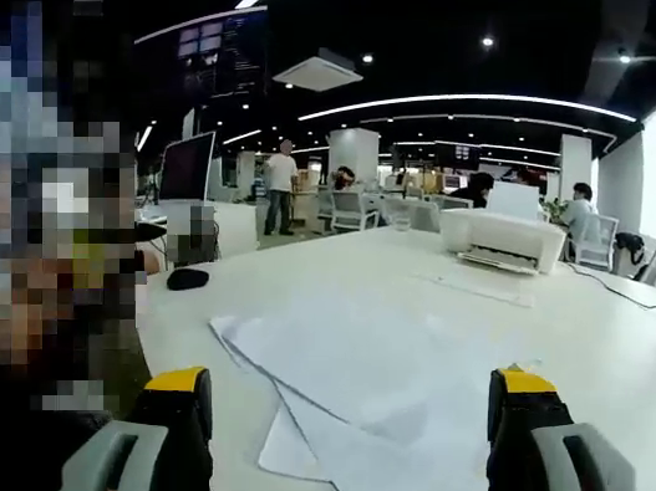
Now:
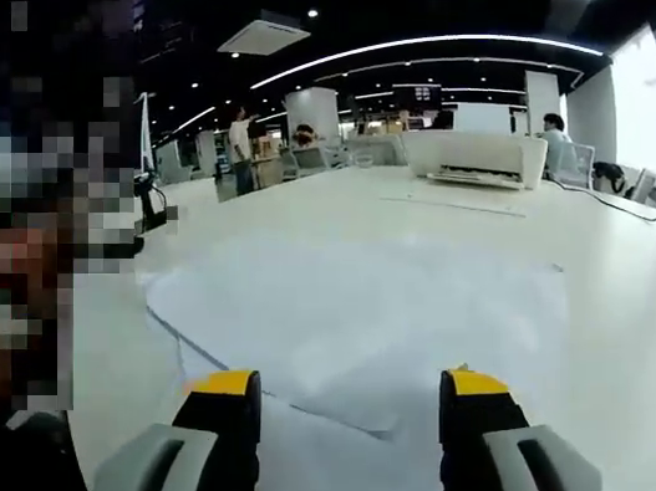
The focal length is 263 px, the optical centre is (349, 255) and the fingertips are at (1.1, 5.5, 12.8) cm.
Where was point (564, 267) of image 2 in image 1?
[566, 358]
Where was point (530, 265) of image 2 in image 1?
[537, 353]
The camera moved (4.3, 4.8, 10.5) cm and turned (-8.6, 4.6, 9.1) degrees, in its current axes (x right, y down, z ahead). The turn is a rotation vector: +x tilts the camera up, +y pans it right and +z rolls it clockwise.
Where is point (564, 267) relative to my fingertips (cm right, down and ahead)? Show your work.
Match in image 1: (566, 358)
Lens distortion: too large to triangulate
Depth ≈ 20.8 cm
Right of the camera ≈ 22.7 cm
Down from the camera ≈ 1.3 cm
From the fingertips = (right, down, depth) - fingertips = (22.7, 1.3, 20.8) - (1.1, 5.5, 12.8) = (21.6, -4.2, 8.0) cm
Between the fingers? no
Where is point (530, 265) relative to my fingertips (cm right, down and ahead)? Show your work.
Match in image 1: (537, 353)
Lens distortion: too large to triangulate
Depth ≈ 22.2 cm
Right of the camera ≈ 18.6 cm
Down from the camera ≈ 1.0 cm
From the fingertips = (right, down, depth) - fingertips = (18.6, 1.0, 22.2) - (1.1, 5.5, 12.8) = (17.5, -4.5, 9.4) cm
Between the fingers? no
